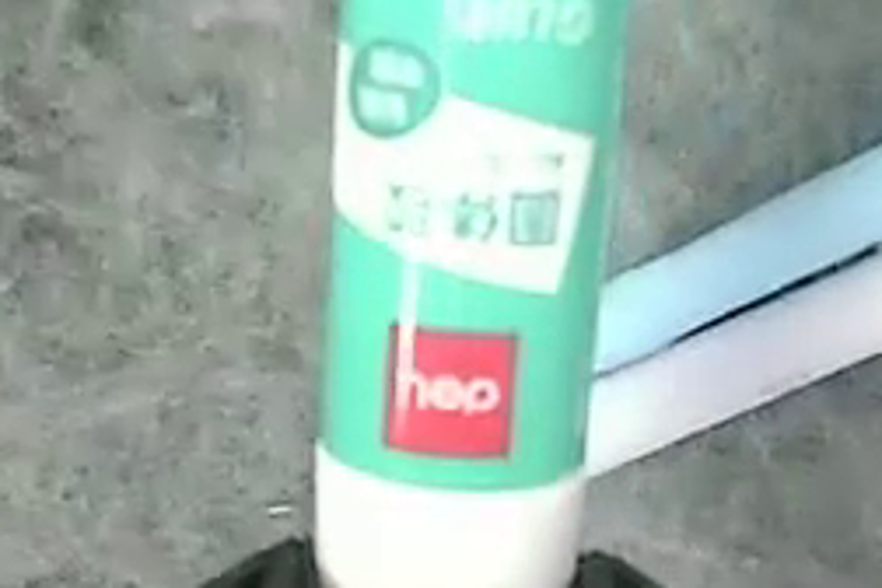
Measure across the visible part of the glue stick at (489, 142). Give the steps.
Physical span ≈ 2.0 cm
Opposite edges: (335, 134), (615, 150)
Span in the image = sqrt((615 - 335)^2 + (150 - 134)^2) = 280 px
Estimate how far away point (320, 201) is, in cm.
20.3
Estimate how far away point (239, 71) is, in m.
0.198
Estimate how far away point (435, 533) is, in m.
0.121
